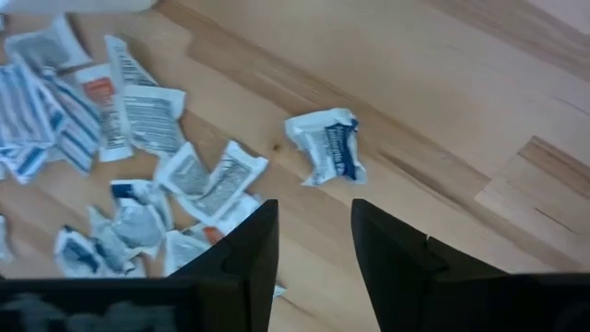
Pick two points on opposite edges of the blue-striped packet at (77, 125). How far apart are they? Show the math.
True span ≈ 6.4 cm
Endpoints: (68, 85), (88, 174)
Apparent span = √((88 - 68)² + (174 - 85)²) = 91 px
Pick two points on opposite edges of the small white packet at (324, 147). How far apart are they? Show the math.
True span ≈ 4.0 cm
Endpoints: (319, 111), (329, 179)
Apparent span = √((329 - 319)² + (179 - 111)²) = 69 px
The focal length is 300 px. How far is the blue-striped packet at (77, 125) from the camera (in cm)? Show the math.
Distance from the camera = focal length · true span / apparent span = 300 · 6.4 / 91 = 21.1 cm
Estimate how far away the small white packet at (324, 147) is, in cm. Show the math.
Distance from the camera = focal length · true span / apparent span = 300 · 4.0 / 69 = 17.4 cm
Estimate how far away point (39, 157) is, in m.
0.22
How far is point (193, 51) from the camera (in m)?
0.17
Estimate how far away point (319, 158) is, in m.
0.17
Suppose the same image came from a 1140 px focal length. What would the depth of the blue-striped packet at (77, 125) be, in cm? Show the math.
Distance from the camera = focal length · true span / apparent span = 1140 · 6.4 / 91 = 80.2 cm
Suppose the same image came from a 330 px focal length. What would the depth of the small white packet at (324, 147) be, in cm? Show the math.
Distance from the camera = focal length · true span / apparent span = 330 · 4.0 / 69 = 19.1 cm
